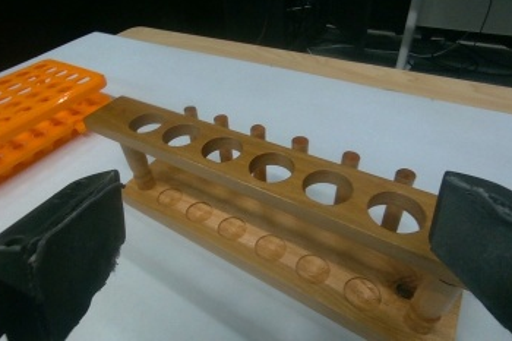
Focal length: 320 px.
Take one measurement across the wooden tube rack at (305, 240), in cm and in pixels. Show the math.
True size ≈ 22.3 cm
Edge pixels: (114, 101), (458, 294)
Size in pixels = sqrt((458 - 114)^2 + (294 - 101)^2) = 394 px
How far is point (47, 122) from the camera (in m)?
0.331
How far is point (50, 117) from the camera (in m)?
0.331
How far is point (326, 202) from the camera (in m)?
0.250
